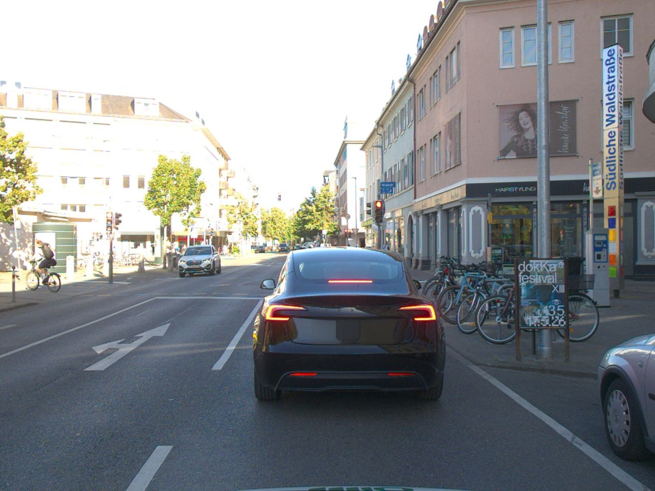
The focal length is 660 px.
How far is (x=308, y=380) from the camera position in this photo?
5670mm

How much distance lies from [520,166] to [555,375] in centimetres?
2023

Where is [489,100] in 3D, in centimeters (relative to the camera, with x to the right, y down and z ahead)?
(667, -569, 2715)

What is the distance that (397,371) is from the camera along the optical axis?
5641 mm

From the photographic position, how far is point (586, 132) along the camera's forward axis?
26.0 m

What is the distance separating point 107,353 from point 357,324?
4.95 meters

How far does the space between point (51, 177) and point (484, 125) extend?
63.9 m

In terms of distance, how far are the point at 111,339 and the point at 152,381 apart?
372cm

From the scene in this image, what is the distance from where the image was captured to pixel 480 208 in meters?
27.2

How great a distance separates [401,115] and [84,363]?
38.7 m

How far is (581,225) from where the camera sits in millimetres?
26456

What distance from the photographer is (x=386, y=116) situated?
50.9m

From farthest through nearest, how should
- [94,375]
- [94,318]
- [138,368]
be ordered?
[94,318], [138,368], [94,375]

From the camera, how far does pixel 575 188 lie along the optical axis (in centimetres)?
2607

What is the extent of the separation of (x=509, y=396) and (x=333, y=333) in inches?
83.1

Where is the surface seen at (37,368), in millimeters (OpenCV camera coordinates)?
(-3699, 1490, 8428)

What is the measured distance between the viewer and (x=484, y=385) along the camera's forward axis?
7119 millimetres

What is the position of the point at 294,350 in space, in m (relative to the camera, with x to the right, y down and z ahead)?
(-0.29, 0.87, 5.74)

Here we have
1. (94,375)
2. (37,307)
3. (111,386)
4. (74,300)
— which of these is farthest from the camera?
(74,300)

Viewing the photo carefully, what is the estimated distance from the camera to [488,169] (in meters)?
27.2

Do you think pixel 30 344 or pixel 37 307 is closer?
pixel 30 344

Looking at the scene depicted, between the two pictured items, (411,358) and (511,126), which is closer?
(411,358)
